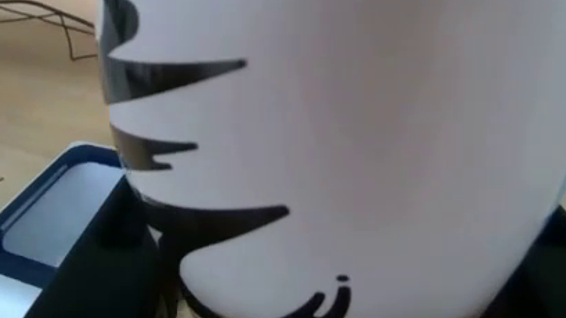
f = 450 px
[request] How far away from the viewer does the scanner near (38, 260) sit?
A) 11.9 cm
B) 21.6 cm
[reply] B
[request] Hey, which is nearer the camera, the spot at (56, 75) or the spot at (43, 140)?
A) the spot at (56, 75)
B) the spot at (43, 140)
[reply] B
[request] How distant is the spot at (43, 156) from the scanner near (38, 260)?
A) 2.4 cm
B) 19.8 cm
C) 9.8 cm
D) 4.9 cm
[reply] B
